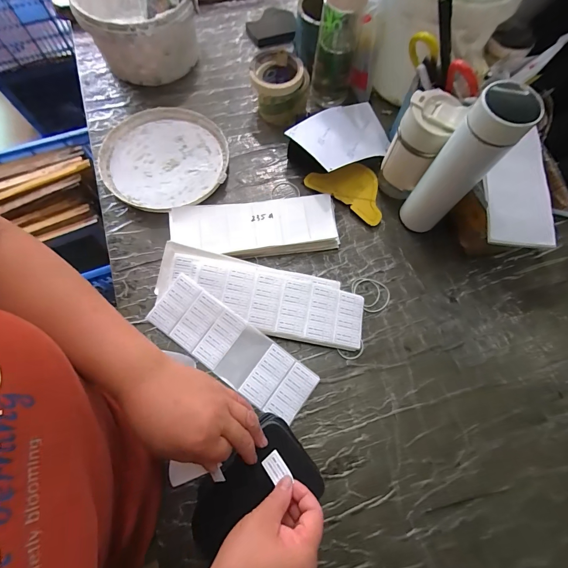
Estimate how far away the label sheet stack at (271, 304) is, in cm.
46.8
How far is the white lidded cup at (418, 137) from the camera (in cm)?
48.4
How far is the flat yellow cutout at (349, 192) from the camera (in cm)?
54.8
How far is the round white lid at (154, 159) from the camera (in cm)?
54.6
